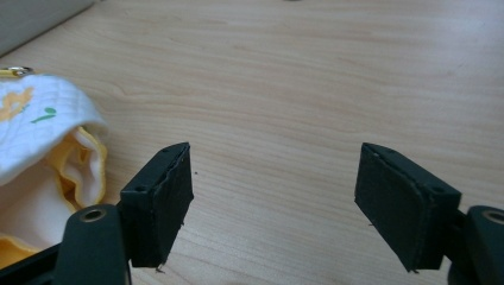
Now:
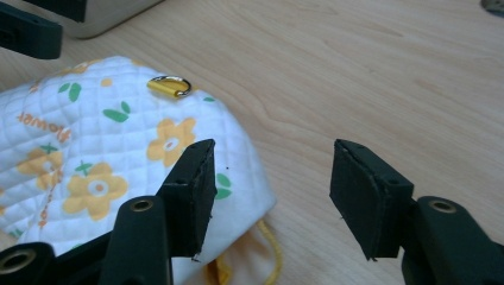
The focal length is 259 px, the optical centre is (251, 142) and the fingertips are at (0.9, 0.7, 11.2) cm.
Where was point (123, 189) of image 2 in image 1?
out of view
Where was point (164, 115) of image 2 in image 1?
[8, 91]
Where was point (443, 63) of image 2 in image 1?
[253, 33]
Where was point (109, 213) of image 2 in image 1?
out of view
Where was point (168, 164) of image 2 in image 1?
[10, 120]
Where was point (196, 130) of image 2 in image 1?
[34, 92]
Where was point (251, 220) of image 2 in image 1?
[69, 125]
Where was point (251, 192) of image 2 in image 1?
[72, 114]
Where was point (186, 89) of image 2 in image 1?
[24, 70]
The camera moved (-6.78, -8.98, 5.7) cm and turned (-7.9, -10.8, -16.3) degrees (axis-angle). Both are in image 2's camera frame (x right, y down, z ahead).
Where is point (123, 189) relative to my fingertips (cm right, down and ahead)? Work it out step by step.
Same point in image 1: out of view, so can't triangulate
Estimated depth ≈ 13.3 cm
Right of the camera = (x - centre x) * depth / focal length = (123 - 251) * 13.3 / 259 = -6.6 cm
Down from the camera = (y - centre y) * depth / focal length = (189 - 142) * 13.3 / 259 = 2.4 cm
Offset = (right, down, depth) - fingertips = (-6.6, 2.4, 13.3) - (0.9, 0.7, 11.2) = (-7.5, 1.7, 2.1) cm
Between the fingers? no
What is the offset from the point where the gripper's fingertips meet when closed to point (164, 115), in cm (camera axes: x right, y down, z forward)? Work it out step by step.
Same point in image 1: (8, 91)
Lens distortion: small
With the camera's turn undone = (8, 91) rotated by (7.9, 10.8, 16.3) degrees = (103, 8)
Shift in y = 8 - 115 = -107 px
Pixels from centre = 8 - 142 = -134 px
Depth = (focal length * move down - pixels from centre * move ahead) / shift = (259 * (-8.98) - (-134) * 5.7) / (-107) = (-2325.82 - (-763.8)) / (-107) = -1562.02 / (-107) = 14.6 cm
Right of the camera = (x - centre x) * depth / focal length = (164 - 251) * 14.6 / 259 = -4.9 cm
Down from the camera = (y - centre y) * depth / focal length = (115 - 142) * 14.6 / 259 = -1.5 cm
Offset = (right, down, depth) - fingertips = (-4.9, -1.5, 14.6) - (0.9, 0.7, 11.2) = (-5.8, -2.2, 3.4) cm
Between the fingers? no
